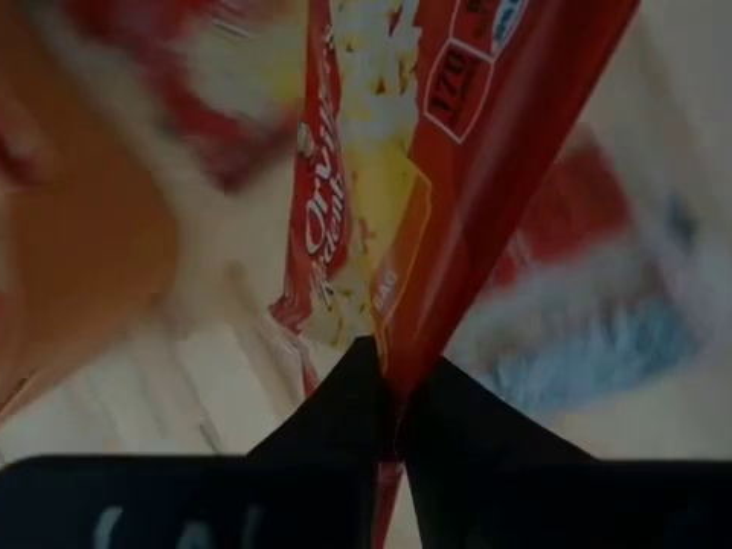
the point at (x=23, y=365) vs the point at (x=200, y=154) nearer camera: The point at (x=23, y=365)
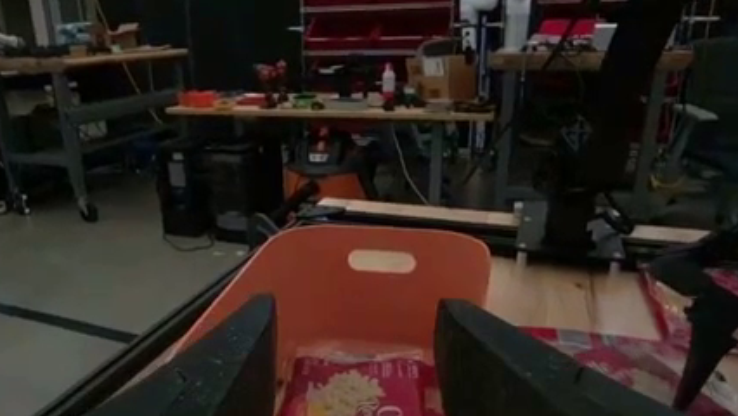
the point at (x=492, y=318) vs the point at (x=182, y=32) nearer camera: The point at (x=492, y=318)
